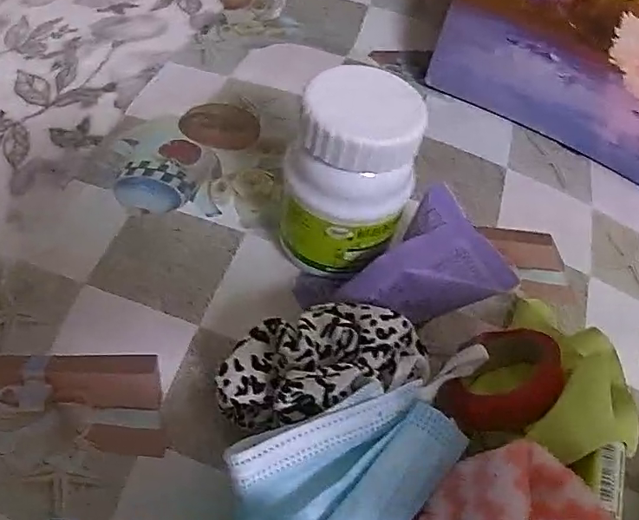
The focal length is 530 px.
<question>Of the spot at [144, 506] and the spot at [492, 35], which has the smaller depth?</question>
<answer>The spot at [144, 506].</answer>
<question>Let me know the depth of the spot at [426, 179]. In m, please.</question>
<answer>0.329m.</answer>
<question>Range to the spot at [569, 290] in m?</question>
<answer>0.298m.</answer>
